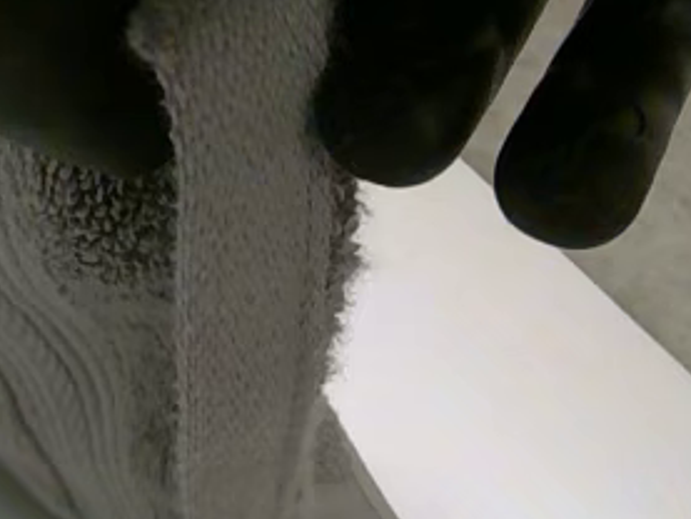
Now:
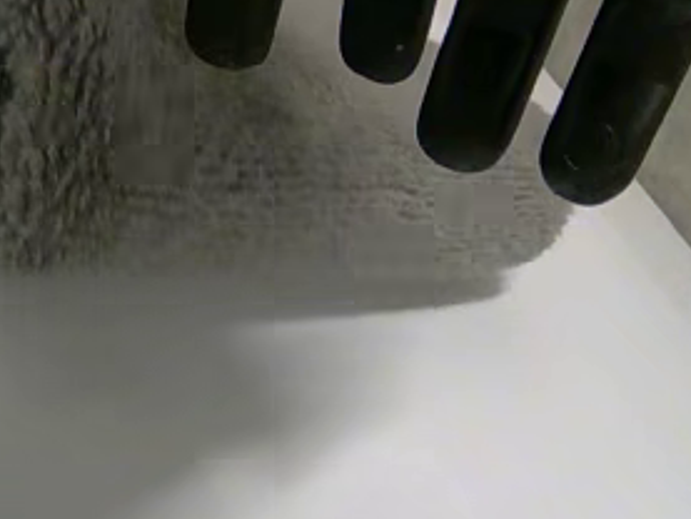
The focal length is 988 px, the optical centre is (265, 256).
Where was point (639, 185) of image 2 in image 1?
[463, 164]
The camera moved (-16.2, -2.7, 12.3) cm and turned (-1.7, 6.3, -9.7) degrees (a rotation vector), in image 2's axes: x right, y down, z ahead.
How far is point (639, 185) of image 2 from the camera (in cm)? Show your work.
In image 1: (463, 164)
Lens distortion: small
Corrected for the turn = (463, 164) rotated by (1.7, -6.3, 9.7) degrees = (368, 161)
Shift in x = 368 - 639 = -271 px
Pixels from centre = 368 - 265 = 103 px
Depth = (focal length * move right - pixels from centre * move ahead) / shift = (988 * (-16.2) - 103 * 12.3) / (-271) = (-16005.6 - 1266.9) / (-271) = -17272.5 / (-271) = 63.7 cm
